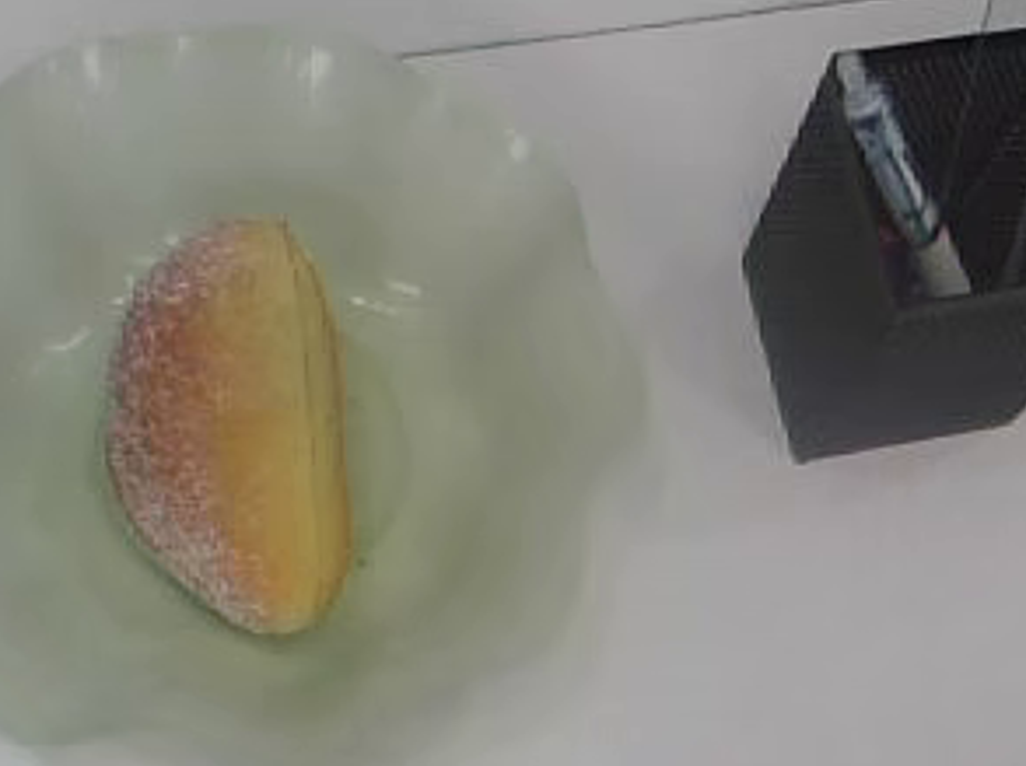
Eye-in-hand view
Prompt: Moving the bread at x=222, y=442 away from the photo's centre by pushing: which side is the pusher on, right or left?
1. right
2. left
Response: 1. right

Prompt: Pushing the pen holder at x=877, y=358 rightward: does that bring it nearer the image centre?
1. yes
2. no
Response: 2. no

